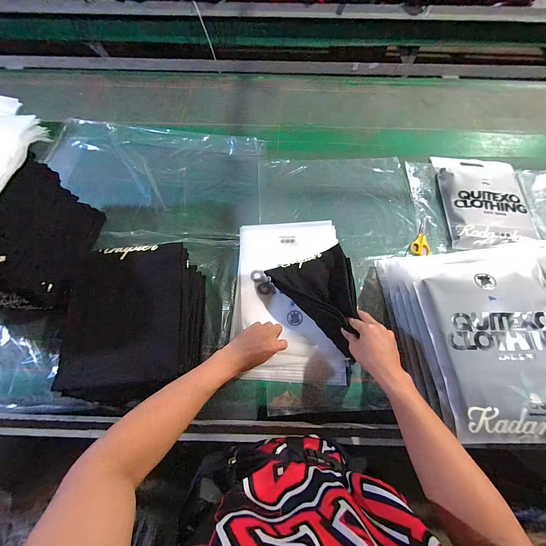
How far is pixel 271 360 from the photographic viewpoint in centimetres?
56.3

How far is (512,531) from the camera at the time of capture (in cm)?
29.2

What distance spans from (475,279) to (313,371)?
372 mm

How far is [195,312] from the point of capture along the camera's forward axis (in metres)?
0.584

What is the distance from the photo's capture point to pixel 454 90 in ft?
3.461

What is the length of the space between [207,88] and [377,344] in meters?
1.140

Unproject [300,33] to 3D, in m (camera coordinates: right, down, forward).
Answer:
(0.160, -1.412, 1.509)

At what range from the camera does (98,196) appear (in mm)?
783

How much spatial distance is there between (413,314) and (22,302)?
83.3 cm

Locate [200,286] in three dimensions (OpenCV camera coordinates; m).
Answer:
(-0.175, 0.032, 0.620)

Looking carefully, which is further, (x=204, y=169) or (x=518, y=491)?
(x=518, y=491)

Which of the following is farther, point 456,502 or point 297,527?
point 456,502

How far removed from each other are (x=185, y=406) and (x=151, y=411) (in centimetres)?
5.0

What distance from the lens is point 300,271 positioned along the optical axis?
0.634 m

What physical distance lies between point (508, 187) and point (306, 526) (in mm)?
972

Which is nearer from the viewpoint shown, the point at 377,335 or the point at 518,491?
the point at 377,335

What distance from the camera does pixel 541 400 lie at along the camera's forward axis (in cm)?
39.0

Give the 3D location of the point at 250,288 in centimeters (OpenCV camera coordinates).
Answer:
(-5.7, 3.8, 63.8)

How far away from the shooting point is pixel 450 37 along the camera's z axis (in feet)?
4.863

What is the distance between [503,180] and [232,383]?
961 mm

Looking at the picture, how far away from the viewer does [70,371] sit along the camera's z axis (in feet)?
1.531

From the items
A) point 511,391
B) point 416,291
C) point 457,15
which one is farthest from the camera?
point 457,15

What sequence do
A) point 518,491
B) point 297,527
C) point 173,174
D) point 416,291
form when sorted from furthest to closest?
point 518,491
point 173,174
point 416,291
point 297,527
